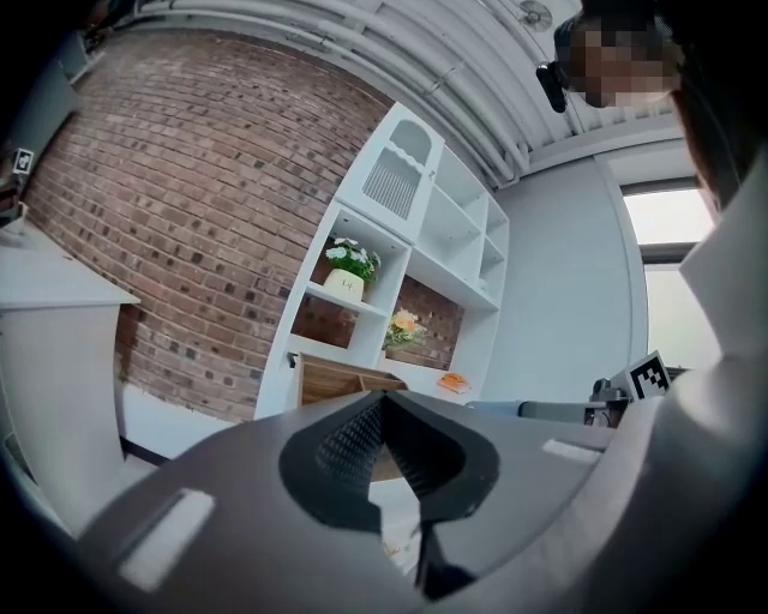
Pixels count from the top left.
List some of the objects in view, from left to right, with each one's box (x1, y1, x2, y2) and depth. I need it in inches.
1. white shelf cabinet: [256, 104, 509, 419]; 23.0 in
2. wooden storage box: [299, 354, 408, 407]; 10.2 in
3. white flower pot: [324, 269, 365, 301]; 20.8 in
4. yellow flower bouquet: [384, 309, 426, 349]; 24.6 in
5. orange snack packet: [438, 373, 470, 395]; 35.1 in

